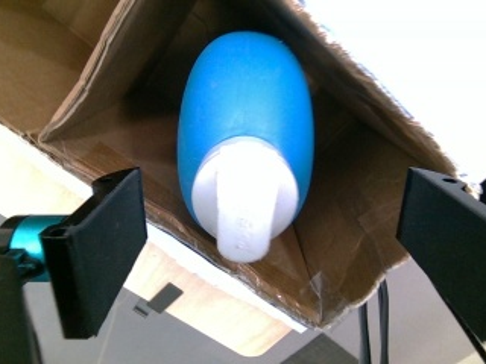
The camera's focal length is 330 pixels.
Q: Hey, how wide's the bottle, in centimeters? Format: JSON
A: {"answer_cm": 5.3}
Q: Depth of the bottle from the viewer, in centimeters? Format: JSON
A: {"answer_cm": 11.2}
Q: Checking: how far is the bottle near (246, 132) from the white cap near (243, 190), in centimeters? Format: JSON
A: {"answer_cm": 2.8}
